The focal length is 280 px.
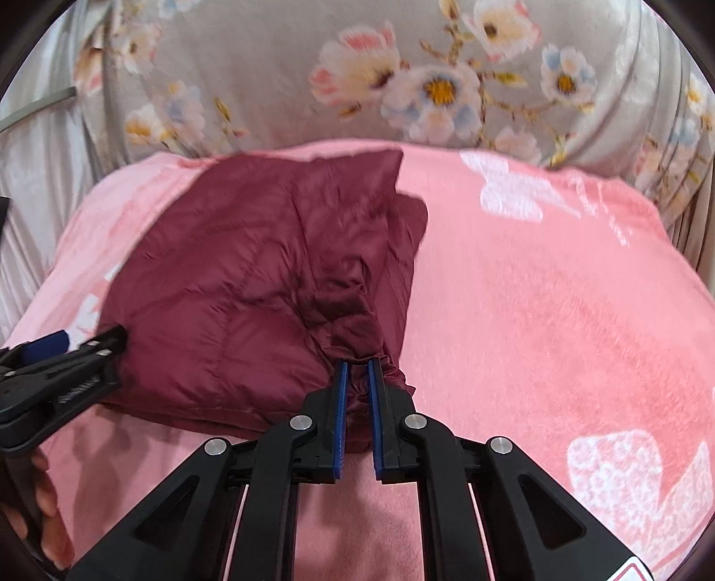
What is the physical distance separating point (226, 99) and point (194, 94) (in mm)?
90

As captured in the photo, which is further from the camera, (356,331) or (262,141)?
(262,141)

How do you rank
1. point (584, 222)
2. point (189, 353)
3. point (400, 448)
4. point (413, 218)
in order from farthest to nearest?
point (584, 222), point (413, 218), point (189, 353), point (400, 448)

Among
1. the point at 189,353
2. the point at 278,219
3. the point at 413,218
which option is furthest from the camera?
the point at 413,218

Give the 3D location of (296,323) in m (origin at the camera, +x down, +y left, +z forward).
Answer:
(0.012, 0.031, 0.137)

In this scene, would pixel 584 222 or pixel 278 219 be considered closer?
pixel 278 219

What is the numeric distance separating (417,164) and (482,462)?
1.636 feet

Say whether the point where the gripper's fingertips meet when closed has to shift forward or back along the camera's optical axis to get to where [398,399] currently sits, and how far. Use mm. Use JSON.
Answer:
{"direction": "back", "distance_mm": 41}

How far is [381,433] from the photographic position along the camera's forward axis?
0.239 ft

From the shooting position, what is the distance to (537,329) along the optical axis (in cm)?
20.1

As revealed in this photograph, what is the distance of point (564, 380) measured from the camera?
0.16m

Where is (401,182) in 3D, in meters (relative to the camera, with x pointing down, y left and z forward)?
(-0.187, -0.067, 0.409)

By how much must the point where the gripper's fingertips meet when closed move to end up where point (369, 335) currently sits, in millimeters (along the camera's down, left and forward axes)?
(-21, -3, -9)

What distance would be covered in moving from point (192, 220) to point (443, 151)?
1.765 ft

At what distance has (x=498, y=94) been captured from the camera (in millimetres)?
405

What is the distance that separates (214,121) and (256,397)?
0.66 meters

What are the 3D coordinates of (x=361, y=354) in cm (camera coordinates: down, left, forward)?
(2.4, -0.1, 12.0)

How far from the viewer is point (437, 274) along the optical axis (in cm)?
26.1

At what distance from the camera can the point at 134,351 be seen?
0.12 m

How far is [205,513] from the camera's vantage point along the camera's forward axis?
3.9 centimetres

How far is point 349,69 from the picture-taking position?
0.39 metres

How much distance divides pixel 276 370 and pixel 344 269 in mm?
61

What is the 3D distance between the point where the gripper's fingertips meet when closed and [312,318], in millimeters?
38

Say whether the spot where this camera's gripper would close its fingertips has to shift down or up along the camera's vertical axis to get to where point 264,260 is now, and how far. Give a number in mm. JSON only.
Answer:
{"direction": "up", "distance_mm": 59}

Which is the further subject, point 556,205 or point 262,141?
point 262,141

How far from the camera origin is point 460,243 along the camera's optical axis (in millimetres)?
299
